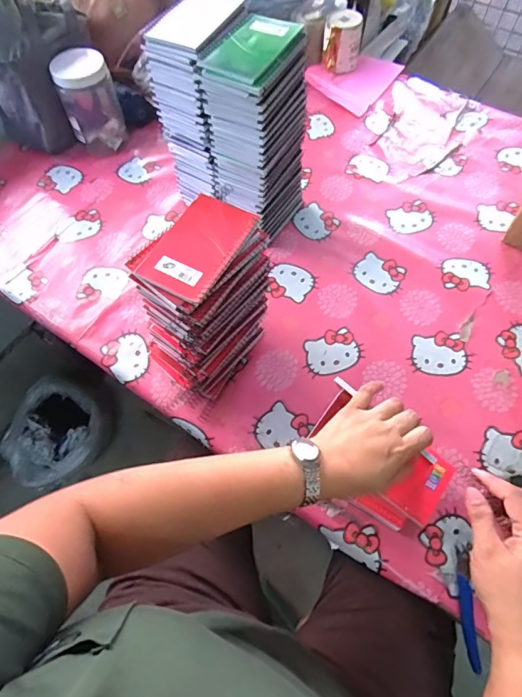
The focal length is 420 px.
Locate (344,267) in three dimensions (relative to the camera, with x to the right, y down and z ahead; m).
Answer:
(0.141, -0.136, 0.713)

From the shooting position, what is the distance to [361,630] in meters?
0.498

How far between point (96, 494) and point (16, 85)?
2.485 feet

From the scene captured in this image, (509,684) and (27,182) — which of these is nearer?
(509,684)

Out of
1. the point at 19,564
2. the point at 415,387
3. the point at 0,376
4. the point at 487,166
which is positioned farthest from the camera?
the point at 0,376

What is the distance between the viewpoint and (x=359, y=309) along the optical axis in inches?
26.52

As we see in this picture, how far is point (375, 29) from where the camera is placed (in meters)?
1.151

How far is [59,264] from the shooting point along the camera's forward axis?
29.09 inches

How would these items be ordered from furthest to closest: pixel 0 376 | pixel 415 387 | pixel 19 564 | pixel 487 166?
1. pixel 0 376
2. pixel 487 166
3. pixel 415 387
4. pixel 19 564

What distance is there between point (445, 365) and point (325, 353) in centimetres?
17.6

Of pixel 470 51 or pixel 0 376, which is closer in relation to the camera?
pixel 0 376

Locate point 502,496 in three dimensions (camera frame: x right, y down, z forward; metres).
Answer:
(0.226, 0.138, 0.396)

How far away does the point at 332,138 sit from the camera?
34.10 inches

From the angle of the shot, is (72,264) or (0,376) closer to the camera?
(72,264)

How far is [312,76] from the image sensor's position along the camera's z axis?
3.061 ft

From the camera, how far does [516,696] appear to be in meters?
0.328

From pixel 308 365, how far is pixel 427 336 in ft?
0.625

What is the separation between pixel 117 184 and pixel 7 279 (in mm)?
271

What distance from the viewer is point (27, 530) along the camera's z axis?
1.013 feet

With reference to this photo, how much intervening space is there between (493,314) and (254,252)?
1.355 ft

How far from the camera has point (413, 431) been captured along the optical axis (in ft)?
1.385

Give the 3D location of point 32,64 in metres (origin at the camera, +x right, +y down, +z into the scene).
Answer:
(-0.389, -0.483, 0.719)

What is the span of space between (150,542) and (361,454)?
0.205m
